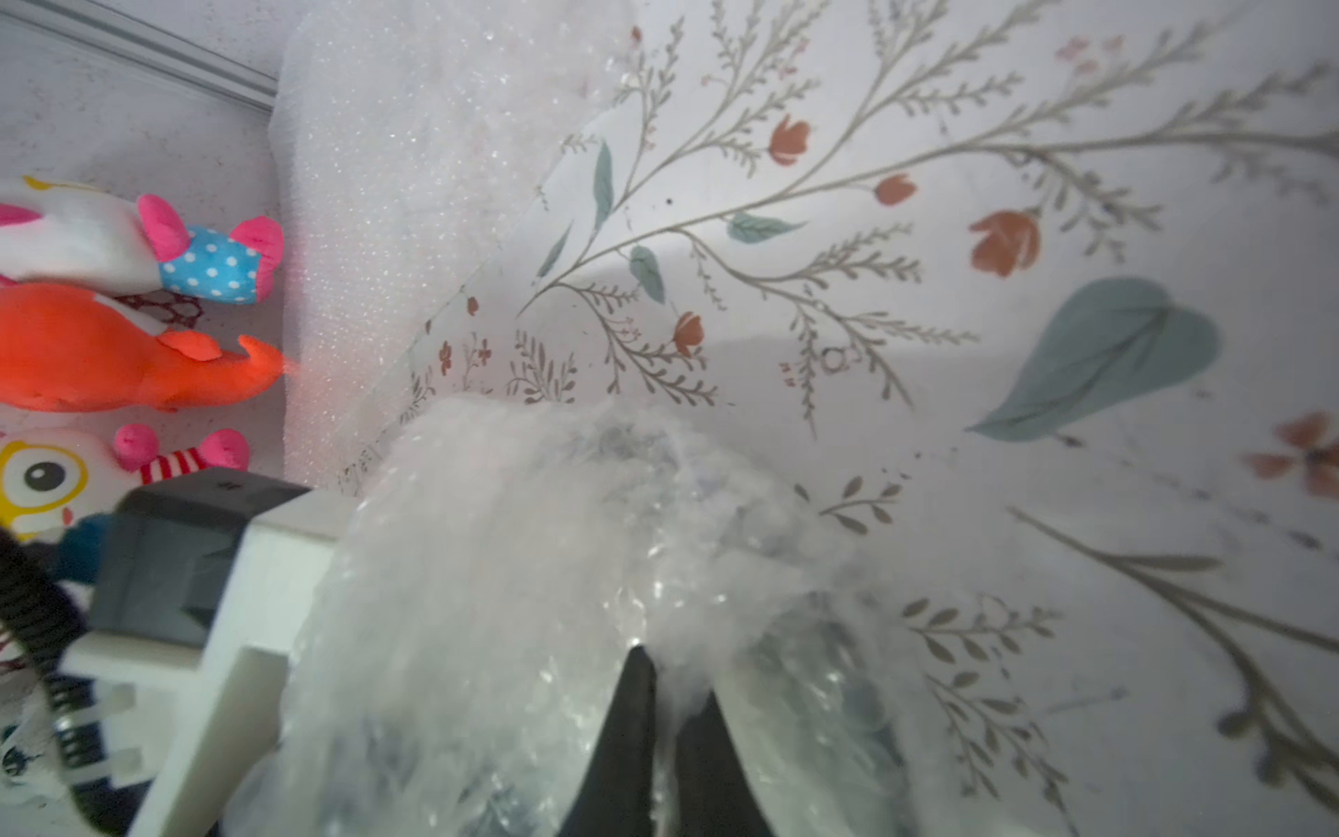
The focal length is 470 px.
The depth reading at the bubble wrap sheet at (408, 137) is twenty-nine centimetres.
